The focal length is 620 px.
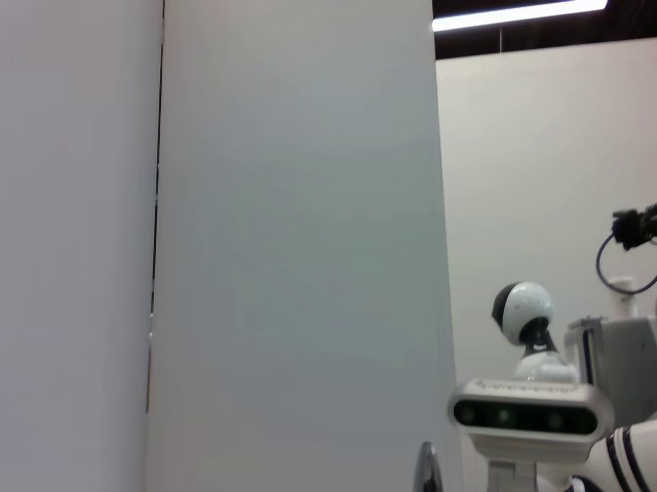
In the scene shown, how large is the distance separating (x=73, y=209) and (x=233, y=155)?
0.823 ft

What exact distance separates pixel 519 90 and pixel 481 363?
4.017 feet

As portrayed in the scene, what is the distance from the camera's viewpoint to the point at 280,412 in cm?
77.8

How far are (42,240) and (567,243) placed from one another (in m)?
2.32

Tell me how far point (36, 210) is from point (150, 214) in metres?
0.24

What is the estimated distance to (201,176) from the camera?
86.1 centimetres

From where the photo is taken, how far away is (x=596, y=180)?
2.57 m

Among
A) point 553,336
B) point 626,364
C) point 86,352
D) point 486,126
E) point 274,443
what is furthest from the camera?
point 486,126

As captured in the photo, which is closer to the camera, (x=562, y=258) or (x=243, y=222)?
(x=243, y=222)

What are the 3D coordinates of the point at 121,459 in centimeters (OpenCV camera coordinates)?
(-23.6, 24.9, 74.4)

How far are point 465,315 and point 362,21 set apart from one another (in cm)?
193.2

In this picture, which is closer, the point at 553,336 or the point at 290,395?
the point at 290,395

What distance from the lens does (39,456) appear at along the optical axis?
0.59 m

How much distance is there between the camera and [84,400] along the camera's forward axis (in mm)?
672

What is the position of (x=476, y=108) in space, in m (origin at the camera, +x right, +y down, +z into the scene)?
(0.702, -0.639, 2.844)

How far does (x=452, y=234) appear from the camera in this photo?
2.72 metres

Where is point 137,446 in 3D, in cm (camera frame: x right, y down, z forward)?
(-22.9, 24.6, 78.3)

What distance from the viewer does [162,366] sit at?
0.82 meters

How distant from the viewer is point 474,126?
281.9cm

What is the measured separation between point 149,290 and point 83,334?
0.16 m

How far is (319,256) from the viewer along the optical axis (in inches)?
31.63

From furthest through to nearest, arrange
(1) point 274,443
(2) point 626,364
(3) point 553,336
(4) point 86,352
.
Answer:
(3) point 553,336 > (2) point 626,364 > (1) point 274,443 > (4) point 86,352

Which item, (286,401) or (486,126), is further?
(486,126)
